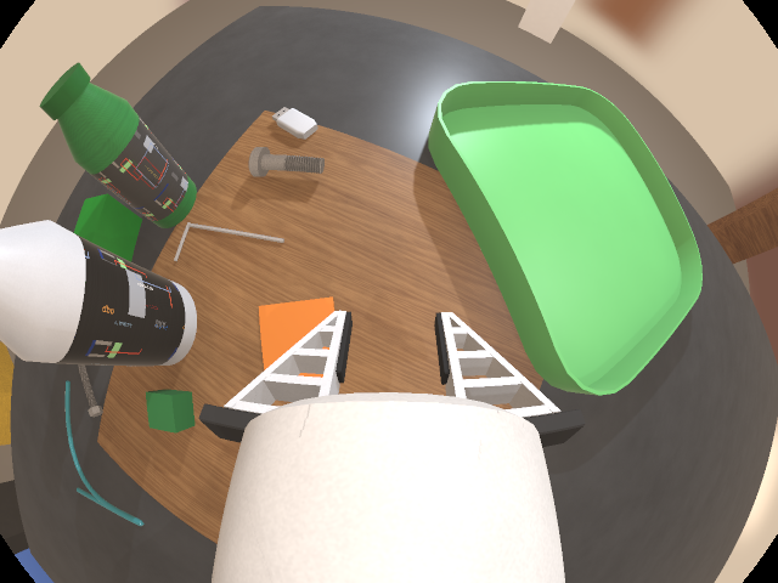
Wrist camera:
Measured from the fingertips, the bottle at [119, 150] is 6.9 inches away.
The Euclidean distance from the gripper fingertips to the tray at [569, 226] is 7.4 inches.
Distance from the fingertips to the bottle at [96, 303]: 5.1 inches.
